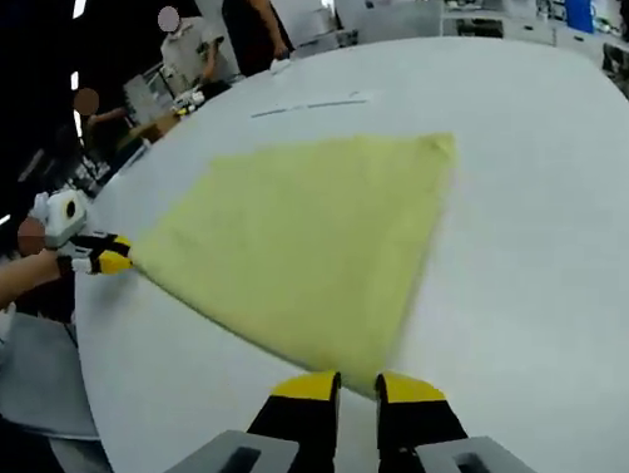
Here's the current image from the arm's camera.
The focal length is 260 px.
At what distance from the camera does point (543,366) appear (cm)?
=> 8.4cm.
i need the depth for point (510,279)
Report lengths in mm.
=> 123mm.
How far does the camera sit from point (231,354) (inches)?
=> 6.6in.
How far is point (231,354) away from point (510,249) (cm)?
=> 20.0cm.
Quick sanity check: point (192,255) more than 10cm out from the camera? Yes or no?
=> Yes.
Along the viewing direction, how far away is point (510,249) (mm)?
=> 134mm.
